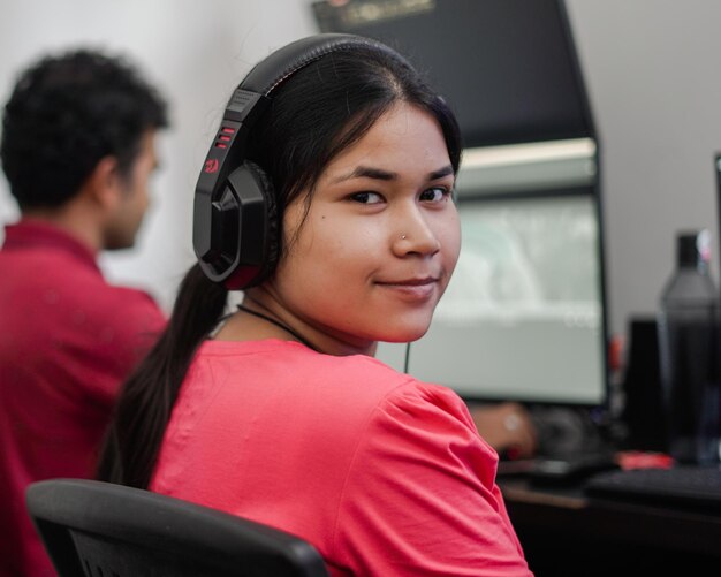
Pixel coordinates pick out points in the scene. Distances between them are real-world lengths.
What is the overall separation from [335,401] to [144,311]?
92 cm

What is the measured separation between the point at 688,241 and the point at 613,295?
0.38 metres

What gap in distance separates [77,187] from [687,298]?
106 cm

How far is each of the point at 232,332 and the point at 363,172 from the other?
21 cm

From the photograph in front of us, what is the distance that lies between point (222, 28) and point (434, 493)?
2.01 meters

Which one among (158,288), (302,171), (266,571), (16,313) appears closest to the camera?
(266,571)

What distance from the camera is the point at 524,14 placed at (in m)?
1.60

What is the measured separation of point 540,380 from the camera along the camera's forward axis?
1670 millimetres

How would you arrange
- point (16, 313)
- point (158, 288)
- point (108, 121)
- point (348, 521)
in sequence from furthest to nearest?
point (158, 288) > point (108, 121) > point (16, 313) > point (348, 521)

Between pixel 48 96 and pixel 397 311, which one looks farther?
pixel 48 96

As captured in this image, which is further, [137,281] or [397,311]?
[137,281]

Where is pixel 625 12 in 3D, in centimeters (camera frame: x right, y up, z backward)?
(49, 51, -182)

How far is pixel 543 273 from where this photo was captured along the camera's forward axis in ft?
5.42

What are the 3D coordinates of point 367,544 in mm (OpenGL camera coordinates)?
(5, -185, -714)

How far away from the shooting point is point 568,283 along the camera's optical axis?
163cm

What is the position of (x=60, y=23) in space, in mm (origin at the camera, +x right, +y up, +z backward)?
(-861, 760, -2836)

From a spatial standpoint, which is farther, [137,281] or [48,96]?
[137,281]

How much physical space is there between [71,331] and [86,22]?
1.56 meters

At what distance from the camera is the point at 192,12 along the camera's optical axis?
8.54 ft

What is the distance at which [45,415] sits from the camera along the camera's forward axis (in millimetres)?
1519

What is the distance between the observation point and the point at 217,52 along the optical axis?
2543 mm

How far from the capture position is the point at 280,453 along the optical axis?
753mm

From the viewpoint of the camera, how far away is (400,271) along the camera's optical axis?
861 millimetres
